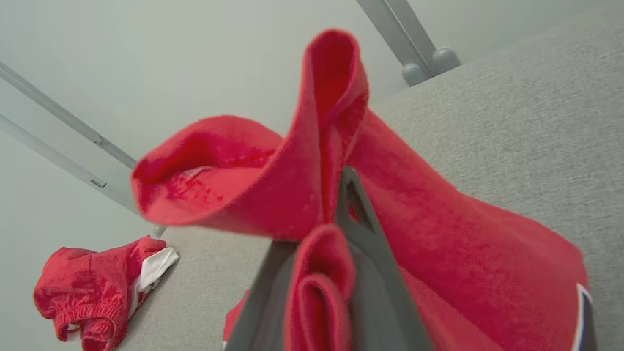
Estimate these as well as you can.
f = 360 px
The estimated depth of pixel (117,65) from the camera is 933 mm.
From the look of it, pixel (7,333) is 820 mm from the camera.
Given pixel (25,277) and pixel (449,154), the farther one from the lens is pixel (25,277).
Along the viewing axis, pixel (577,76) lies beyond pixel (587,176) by 50 mm.
